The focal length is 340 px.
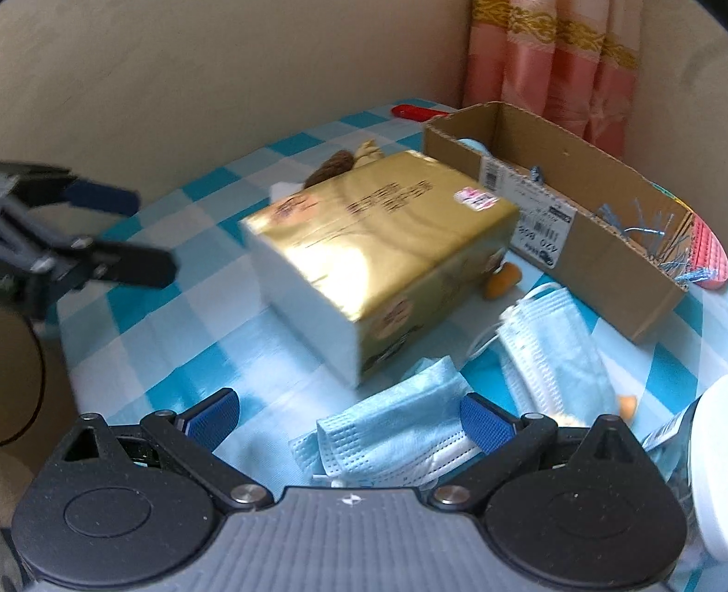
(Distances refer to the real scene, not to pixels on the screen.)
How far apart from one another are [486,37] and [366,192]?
1.772ft

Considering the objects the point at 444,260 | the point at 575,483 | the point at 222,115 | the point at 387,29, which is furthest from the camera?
the point at 387,29

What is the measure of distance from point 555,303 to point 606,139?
0.848 meters

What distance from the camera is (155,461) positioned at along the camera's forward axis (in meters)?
0.074

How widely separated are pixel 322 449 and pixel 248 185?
0.279 meters

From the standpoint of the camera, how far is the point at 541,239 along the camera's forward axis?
22.1cm

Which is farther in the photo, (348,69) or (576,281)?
(348,69)

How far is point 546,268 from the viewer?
0.232 meters

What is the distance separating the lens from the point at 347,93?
0.421 m

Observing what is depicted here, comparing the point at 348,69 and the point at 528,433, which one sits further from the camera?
the point at 348,69

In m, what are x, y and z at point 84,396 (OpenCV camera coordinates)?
(-0.181, 0.063, 0.162)

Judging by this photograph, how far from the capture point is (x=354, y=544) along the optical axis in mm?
43

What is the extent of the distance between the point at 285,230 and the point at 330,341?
6.0cm

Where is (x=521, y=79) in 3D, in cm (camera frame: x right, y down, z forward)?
(24.5, -33.7, 41.7)

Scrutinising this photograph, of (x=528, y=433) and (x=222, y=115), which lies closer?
(x=528, y=433)

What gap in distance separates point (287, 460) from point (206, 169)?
0.327 m

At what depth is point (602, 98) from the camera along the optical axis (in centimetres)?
50.6

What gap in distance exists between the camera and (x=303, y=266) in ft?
0.496

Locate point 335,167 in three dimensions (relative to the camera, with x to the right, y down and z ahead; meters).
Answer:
(-0.018, -0.083, 0.210)

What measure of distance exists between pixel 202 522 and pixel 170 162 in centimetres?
36.4

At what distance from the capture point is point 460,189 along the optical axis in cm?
19.4

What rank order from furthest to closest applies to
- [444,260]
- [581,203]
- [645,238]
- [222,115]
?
[222,115], [581,203], [645,238], [444,260]

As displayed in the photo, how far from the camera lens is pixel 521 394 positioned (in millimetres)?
168
